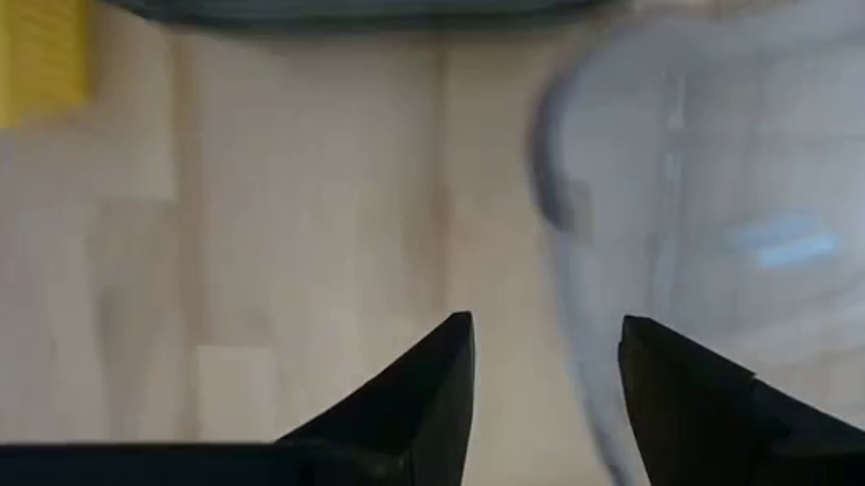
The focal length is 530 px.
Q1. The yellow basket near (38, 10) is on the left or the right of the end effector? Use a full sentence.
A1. To bring the tool in line with the yellow basket near (38, 10), nudge it left.

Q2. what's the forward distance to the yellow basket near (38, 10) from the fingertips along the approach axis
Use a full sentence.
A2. Only counting the approach direction, the yellow basket near (38, 10) is forward of the fingertip plane by 148 millimeters.

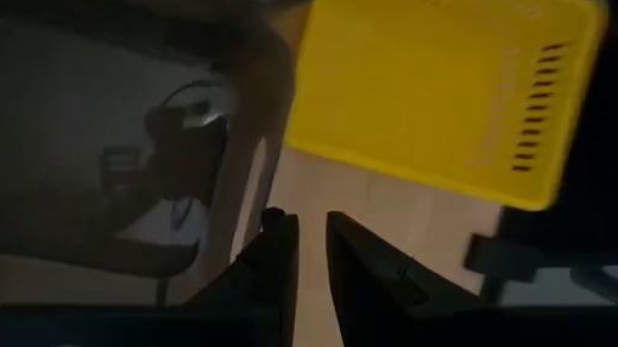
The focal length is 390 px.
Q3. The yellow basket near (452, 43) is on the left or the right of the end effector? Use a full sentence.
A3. To bring the tool in line with the yellow basket near (452, 43), nudge it right.

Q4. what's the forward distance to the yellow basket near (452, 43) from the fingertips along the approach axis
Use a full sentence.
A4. Only counting the approach direction, the yellow basket near (452, 43) is forward of the fingertip plane by 166 millimeters.

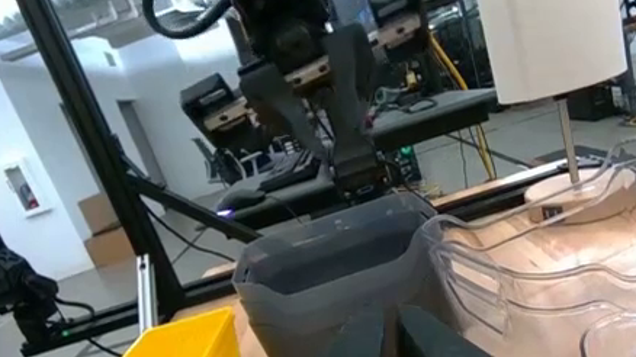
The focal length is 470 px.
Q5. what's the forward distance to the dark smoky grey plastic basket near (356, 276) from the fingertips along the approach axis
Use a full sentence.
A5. Only counting the approach direction, the dark smoky grey plastic basket near (356, 276) is forward of the fingertip plane by 282 millimeters.

